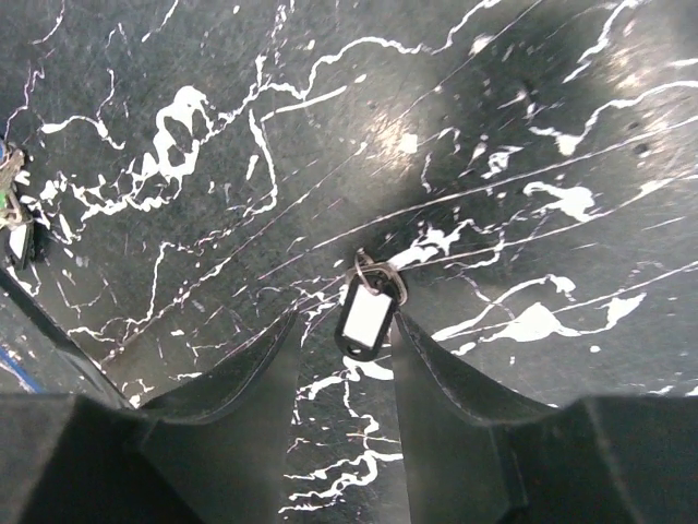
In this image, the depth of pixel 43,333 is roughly 300 mm.
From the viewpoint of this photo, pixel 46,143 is 209 mm away.
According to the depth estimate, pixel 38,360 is 318 mm from the camera.
